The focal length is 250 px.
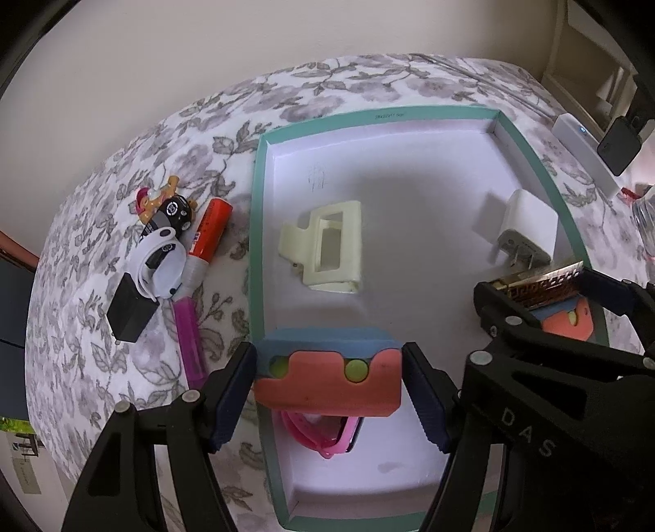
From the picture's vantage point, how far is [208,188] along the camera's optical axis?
22.4 centimetres

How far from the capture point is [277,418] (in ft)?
0.43

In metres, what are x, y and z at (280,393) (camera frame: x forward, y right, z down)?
(0.105, -0.021, 0.051)

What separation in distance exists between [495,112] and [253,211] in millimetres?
241

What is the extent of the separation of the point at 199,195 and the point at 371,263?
0.19 metres

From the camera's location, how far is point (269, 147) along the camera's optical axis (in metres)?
0.20

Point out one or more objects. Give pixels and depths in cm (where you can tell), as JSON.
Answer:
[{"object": "teal-rimmed white tray", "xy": [256, 228], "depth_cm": 16.2}, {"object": "magenta pen", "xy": [190, 339], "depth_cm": 16.6}, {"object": "black charger", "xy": [131, 315], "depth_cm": 16.8}, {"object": "white band", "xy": [160, 266]}, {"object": "coral-and-blue case", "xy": [327, 385], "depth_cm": 10.4}, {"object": "red marker", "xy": [208, 233], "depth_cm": 18.1}]

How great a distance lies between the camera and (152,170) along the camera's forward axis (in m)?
0.27

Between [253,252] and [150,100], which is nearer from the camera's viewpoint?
[253,252]

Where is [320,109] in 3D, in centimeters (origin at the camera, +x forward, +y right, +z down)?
(23.1, -0.7, -18.9)

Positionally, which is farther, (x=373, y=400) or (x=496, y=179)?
(x=496, y=179)

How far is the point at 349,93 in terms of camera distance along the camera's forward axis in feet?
0.77

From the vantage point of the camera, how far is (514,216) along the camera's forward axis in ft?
0.41

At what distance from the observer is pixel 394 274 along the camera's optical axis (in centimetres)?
15.8

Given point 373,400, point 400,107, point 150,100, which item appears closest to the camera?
point 373,400

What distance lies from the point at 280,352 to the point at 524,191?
0.19 metres

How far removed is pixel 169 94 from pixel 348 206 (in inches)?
18.16

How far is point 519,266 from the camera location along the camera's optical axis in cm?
13.8
